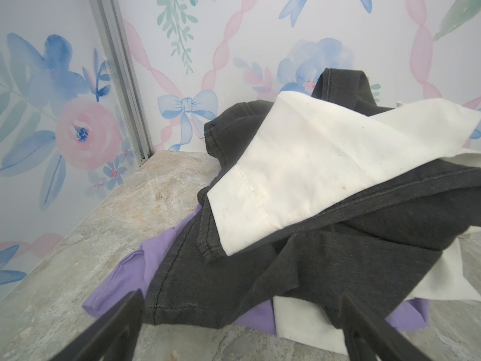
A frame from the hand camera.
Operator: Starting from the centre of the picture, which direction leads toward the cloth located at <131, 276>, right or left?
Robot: left
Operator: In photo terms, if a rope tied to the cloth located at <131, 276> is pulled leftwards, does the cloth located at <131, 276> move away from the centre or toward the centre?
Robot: away from the centre
